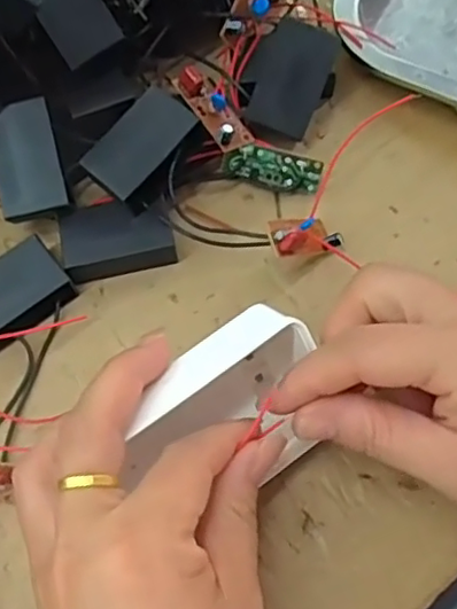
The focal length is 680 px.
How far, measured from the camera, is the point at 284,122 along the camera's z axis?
0.310 m

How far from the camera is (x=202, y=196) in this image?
1.037 feet

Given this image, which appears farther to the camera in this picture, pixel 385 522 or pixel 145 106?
pixel 145 106

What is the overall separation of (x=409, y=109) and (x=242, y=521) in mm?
215

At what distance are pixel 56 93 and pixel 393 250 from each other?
162 mm

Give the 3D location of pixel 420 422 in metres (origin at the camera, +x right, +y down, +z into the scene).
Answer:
(0.063, 0.039, 0.224)

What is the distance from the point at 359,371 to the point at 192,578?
0.082 meters

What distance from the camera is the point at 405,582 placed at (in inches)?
9.91

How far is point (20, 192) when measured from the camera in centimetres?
29.0

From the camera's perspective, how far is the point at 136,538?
7.27 inches

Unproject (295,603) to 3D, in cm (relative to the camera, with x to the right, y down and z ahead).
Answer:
(2.5, 11.0, 24.9)

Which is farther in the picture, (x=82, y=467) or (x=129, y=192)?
(x=129, y=192)

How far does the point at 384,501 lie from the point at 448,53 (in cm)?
22.1

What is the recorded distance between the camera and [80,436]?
20.5 centimetres

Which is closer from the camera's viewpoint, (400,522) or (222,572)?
(222,572)

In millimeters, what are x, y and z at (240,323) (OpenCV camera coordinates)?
(4, 7, 243)

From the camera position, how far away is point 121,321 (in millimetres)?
294

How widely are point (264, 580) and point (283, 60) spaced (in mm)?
218

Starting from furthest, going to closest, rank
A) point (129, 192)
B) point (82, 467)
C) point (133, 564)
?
point (129, 192) > point (82, 467) > point (133, 564)

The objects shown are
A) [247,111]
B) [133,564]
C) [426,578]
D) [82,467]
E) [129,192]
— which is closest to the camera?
[133,564]

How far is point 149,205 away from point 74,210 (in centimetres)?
3.5

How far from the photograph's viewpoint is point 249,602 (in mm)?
203

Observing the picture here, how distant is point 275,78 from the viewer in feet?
1.006
